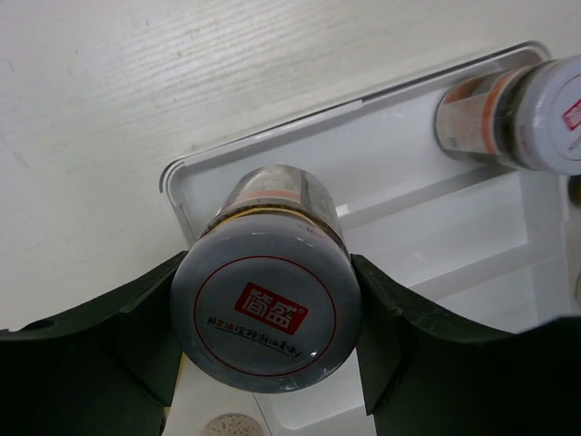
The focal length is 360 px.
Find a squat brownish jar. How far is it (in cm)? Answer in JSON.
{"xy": [267, 313], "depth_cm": 10.7}
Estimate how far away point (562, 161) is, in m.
0.19
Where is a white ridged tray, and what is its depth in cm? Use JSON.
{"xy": [172, 174], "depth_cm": 21.9}
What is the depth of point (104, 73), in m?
0.24
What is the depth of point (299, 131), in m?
0.26
